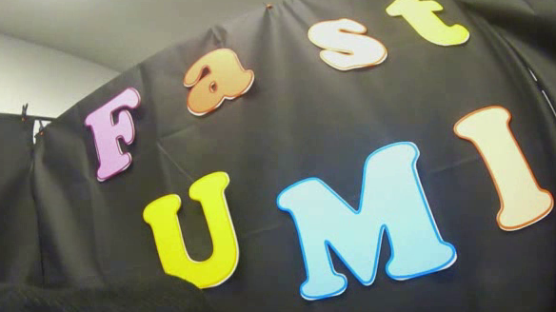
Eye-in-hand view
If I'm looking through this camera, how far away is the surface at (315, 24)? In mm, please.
835 mm
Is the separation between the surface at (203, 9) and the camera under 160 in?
yes
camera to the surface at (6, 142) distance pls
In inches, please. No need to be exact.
37 in
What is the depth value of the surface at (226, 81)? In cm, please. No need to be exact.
86 cm
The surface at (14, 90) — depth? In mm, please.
1690 mm
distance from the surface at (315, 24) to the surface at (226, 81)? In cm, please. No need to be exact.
34 cm
